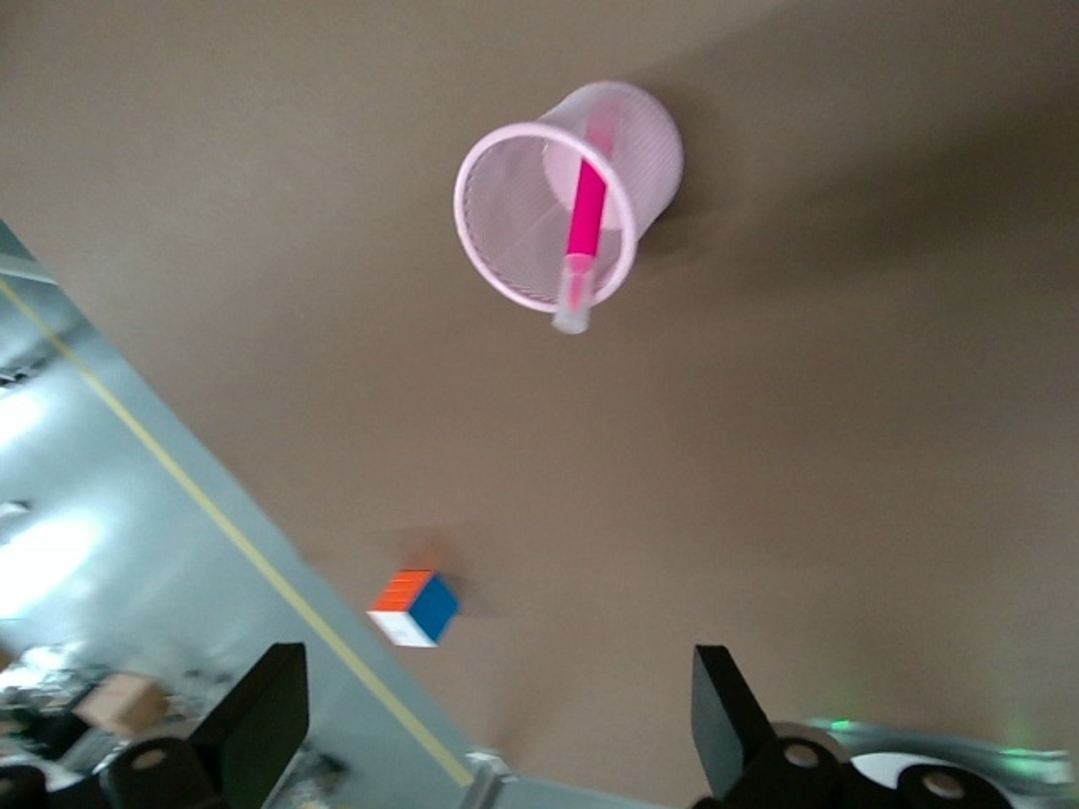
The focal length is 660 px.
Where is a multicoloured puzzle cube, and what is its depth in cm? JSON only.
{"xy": [413, 609], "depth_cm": 70.7}
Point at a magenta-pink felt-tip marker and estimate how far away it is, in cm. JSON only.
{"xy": [582, 236], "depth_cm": 28.3}
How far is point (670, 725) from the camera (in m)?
0.761
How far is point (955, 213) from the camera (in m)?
0.303
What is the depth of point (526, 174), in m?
0.328
